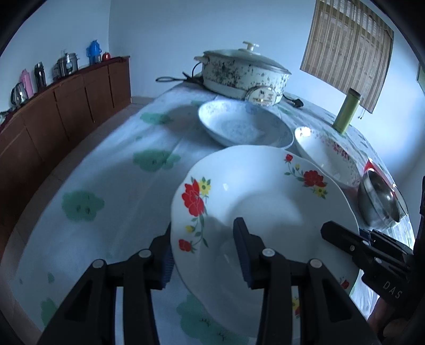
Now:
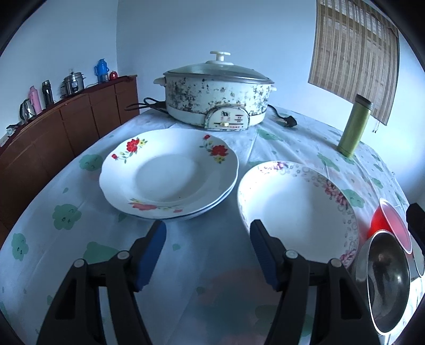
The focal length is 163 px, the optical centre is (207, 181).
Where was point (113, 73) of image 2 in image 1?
[106, 54]
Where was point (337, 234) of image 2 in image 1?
[346, 173]
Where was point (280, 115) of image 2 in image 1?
[287, 97]
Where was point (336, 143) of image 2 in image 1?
[331, 123]
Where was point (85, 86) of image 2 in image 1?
[79, 67]
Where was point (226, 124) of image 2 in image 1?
[262, 100]
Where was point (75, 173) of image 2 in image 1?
[142, 126]
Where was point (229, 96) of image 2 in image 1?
[266, 80]
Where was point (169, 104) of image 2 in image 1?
[212, 79]
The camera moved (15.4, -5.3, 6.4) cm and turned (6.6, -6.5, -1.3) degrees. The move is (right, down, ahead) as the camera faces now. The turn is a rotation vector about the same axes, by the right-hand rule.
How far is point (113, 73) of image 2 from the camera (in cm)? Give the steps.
Match in image 1: (106, 54)
Lens distortion: too large to triangulate
Depth by eye ~ 156.9 cm
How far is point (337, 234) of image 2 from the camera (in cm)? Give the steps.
Match in image 1: (346, 173)
Lens distortion: too large to triangulate
Depth by eye ~ 15.5 cm
